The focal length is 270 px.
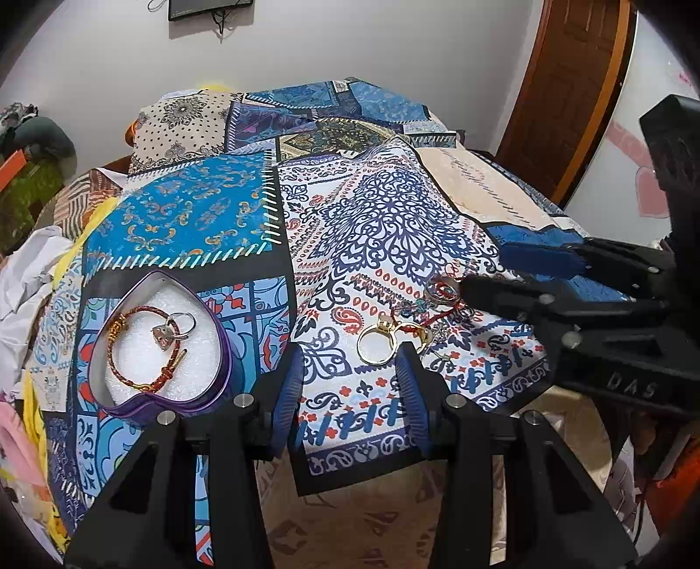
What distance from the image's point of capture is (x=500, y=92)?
1.447m

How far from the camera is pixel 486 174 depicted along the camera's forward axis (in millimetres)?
338

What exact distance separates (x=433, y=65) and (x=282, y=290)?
1.784m

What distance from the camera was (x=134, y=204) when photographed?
0.214m

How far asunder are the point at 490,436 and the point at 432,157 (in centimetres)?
36.6

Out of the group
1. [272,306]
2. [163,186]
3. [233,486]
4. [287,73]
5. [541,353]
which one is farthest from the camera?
[287,73]

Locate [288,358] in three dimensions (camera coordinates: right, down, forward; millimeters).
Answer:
(-26, 32, 106)

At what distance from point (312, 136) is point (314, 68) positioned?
1.114 m

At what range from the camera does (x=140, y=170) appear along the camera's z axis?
0.382m

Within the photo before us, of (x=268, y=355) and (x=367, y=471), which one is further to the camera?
(x=268, y=355)

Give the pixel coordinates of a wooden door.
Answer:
[569, 88]

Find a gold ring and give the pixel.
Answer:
[376, 344]

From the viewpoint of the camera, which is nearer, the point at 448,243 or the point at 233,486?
the point at 233,486

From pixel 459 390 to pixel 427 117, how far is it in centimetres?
74.5

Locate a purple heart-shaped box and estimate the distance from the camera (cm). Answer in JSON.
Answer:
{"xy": [221, 372], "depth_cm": 11.9}

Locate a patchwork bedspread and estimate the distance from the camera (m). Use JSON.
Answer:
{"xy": [385, 219], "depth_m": 0.185}

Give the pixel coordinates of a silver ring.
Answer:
(182, 326)

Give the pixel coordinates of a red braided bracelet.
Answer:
(131, 346)

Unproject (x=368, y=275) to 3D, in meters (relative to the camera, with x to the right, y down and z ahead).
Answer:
(0.010, -0.004, 0.156)

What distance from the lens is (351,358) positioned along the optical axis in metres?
0.126

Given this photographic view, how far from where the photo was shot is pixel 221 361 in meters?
0.120

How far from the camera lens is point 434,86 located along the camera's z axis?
1342 mm

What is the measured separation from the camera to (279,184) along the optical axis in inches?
10.44
